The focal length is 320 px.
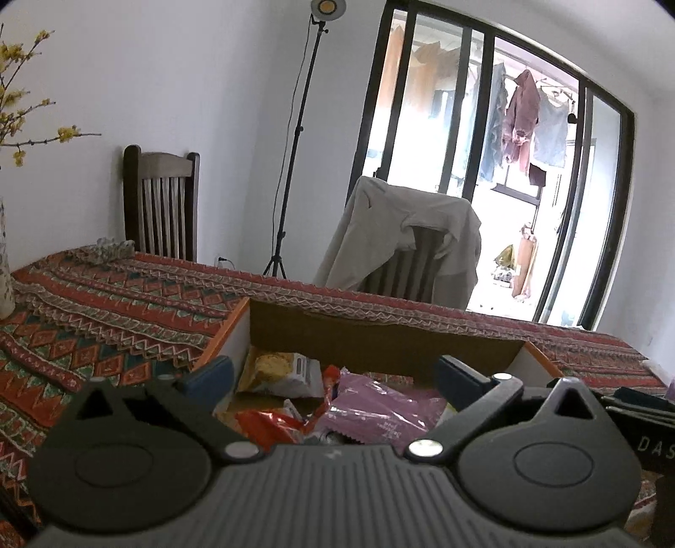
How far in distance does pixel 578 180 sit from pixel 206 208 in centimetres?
250.3

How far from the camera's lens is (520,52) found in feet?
5.457

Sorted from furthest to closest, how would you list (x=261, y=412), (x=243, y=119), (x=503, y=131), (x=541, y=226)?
(x=541, y=226)
(x=503, y=131)
(x=243, y=119)
(x=261, y=412)

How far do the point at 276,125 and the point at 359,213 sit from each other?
3.123 feet

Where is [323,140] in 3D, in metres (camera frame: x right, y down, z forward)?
(-0.067, -0.810, 1.698)

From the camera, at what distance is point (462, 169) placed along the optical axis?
1860 mm

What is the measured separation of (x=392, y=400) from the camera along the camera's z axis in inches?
8.36

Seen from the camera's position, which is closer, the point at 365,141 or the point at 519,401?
the point at 519,401

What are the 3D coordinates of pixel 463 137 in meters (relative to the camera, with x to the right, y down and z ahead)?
(0.841, -0.944, 1.807)

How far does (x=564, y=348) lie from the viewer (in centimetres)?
49.4

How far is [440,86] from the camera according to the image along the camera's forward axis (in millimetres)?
1836

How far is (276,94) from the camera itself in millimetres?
1586

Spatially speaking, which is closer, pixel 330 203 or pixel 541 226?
pixel 330 203

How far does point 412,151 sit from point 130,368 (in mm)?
1980

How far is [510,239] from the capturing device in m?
3.503

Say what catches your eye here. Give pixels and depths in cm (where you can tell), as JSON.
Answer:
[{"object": "vase", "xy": [4, 270]}, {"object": "purple snack packet", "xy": [376, 409], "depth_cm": 19.2}, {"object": "beige jacket", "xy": [401, 236], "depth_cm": 109.8}, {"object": "orange-red packet", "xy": [270, 426], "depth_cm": 15.4}, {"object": "tablecloth", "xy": [106, 304], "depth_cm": 35.4}, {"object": "light stand", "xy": [295, 148], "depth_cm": 153.6}]

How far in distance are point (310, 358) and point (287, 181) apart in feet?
4.633

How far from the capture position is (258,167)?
171.4 cm
